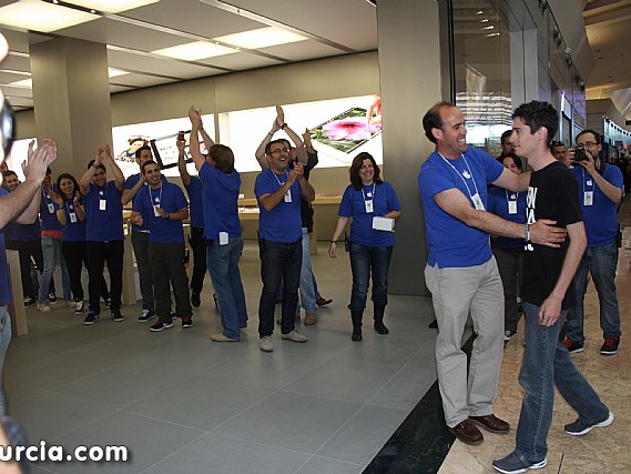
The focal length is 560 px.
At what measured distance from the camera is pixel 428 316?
537 cm

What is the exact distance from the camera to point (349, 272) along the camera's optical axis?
317 inches

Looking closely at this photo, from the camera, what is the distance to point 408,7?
239 inches

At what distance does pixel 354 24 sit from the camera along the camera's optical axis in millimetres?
8584

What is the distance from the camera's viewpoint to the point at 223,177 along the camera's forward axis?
469cm

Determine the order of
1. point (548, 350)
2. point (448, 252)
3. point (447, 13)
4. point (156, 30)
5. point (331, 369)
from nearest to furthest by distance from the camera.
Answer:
point (548, 350)
point (448, 252)
point (331, 369)
point (447, 13)
point (156, 30)

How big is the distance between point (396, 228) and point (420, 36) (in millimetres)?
2110

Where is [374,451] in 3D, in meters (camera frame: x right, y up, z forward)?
(0.29, -1.04, 2.72)

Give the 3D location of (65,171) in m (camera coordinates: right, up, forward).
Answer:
(-3.78, 0.99, 8.47)

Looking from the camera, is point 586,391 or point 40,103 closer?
point 586,391

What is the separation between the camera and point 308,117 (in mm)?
11789

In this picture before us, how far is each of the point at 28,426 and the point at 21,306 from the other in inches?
103

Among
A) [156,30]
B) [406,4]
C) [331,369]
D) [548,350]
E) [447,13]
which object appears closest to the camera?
[548,350]

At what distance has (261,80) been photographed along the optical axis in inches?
465

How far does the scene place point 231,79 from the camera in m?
12.2

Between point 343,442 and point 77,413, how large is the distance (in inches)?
65.6

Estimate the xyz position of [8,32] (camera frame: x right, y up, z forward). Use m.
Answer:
(-4.12, 2.74, 7.51)

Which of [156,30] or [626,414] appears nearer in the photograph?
[626,414]

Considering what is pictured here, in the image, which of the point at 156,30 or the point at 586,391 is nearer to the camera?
the point at 586,391

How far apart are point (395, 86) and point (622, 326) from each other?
131 inches

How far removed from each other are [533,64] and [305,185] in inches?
221

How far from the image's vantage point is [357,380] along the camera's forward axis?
12.2 feet

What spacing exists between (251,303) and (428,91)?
305 centimetres
